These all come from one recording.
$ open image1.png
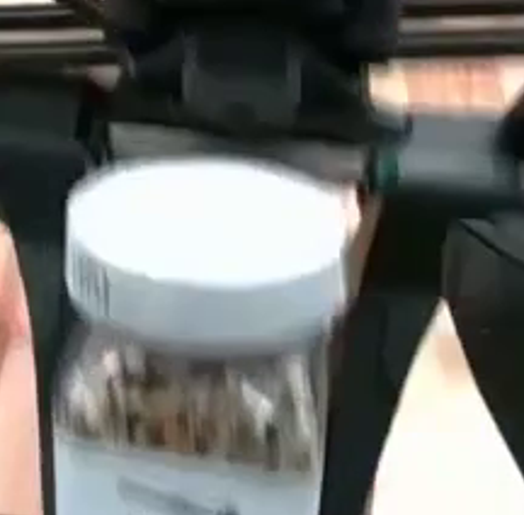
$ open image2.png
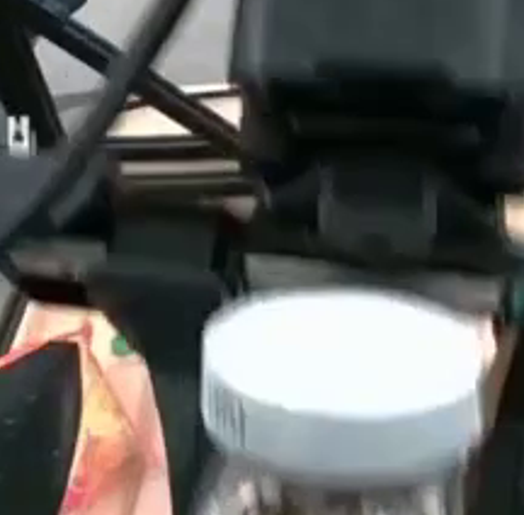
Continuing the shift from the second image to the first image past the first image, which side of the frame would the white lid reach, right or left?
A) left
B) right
A
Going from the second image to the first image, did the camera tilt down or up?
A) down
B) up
A
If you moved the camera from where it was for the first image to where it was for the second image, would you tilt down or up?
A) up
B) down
A
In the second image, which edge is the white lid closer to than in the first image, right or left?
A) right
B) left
A
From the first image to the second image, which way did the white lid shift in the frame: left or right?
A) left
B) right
B
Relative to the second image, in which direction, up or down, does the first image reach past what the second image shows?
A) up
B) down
B
